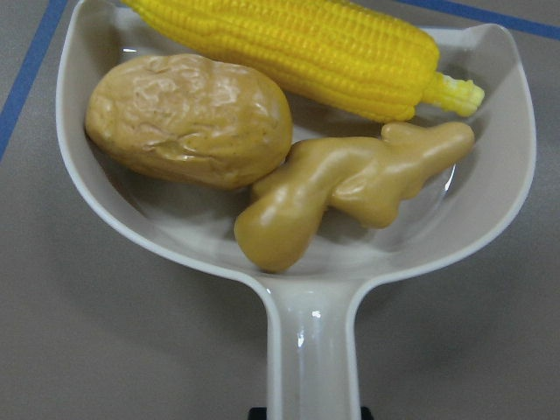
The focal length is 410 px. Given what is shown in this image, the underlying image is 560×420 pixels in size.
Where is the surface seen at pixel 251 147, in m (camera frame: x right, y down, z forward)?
(-0.012, -0.028, 0.174)

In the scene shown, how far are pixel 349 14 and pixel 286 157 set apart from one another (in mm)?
74

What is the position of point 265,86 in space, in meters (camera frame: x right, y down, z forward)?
(-0.006, -0.055, 0.178)

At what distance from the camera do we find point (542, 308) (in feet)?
0.717

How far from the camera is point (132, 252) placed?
0.688 feet

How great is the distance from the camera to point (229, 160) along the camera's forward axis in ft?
0.573

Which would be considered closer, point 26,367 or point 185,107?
point 185,107

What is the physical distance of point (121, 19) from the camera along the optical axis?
0.225 meters

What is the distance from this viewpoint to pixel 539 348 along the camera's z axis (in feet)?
0.699

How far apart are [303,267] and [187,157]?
8.0cm

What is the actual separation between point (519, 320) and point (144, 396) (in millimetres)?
195

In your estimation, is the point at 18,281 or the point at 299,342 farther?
the point at 18,281

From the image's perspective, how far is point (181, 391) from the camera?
195mm

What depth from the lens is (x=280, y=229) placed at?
183 millimetres

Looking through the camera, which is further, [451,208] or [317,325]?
[451,208]

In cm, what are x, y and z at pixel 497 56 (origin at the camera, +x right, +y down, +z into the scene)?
(12.4, -8.9, 23.3)

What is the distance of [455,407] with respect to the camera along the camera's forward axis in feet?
0.664

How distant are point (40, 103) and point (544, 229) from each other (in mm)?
292

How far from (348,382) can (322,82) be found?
0.134m

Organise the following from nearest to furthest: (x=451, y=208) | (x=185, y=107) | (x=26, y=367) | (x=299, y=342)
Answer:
(x=299, y=342) < (x=185, y=107) < (x=26, y=367) < (x=451, y=208)

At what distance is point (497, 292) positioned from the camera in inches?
8.61

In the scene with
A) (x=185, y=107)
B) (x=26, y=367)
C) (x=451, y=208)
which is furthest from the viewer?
(x=451, y=208)

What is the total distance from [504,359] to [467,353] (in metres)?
0.020
